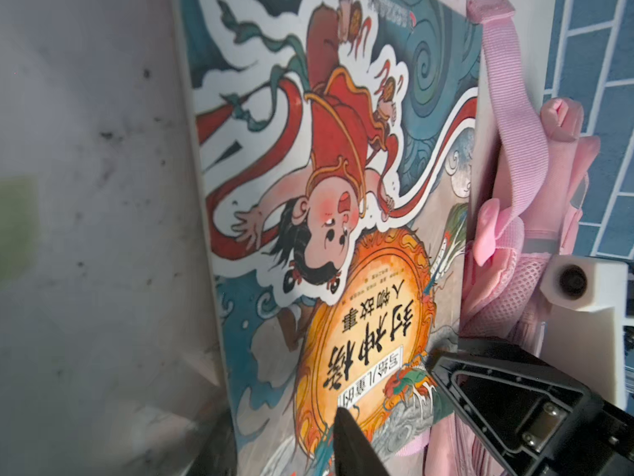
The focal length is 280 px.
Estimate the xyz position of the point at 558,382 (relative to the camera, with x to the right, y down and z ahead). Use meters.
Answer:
(0.121, 0.068, 0.154)

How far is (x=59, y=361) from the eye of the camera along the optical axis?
5.0cm

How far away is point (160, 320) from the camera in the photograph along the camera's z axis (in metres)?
0.063

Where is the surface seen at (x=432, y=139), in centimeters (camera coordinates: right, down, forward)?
(5.3, -4.3, 14.5)

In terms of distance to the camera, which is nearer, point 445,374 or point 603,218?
point 445,374

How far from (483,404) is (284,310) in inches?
5.99

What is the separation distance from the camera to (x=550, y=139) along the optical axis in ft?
0.755

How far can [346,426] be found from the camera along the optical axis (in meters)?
0.080

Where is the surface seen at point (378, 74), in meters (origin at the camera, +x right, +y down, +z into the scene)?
(0.021, -0.053, 0.106)

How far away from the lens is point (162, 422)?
67 millimetres

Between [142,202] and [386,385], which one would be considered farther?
[386,385]

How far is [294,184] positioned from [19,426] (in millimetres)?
80

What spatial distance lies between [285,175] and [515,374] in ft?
0.524

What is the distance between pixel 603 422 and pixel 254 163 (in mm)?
209

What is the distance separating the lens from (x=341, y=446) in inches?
2.98

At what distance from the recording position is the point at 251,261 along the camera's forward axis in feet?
0.248

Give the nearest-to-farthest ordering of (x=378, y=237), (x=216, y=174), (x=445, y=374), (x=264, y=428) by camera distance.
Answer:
(x=216, y=174), (x=264, y=428), (x=378, y=237), (x=445, y=374)

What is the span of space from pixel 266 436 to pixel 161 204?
78 mm

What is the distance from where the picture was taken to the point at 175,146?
5.8 centimetres

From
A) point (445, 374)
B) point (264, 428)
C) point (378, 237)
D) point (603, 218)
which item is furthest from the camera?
point (603, 218)

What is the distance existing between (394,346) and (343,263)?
6.3cm

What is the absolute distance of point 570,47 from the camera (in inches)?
15.54

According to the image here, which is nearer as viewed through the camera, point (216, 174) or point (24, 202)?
point (24, 202)
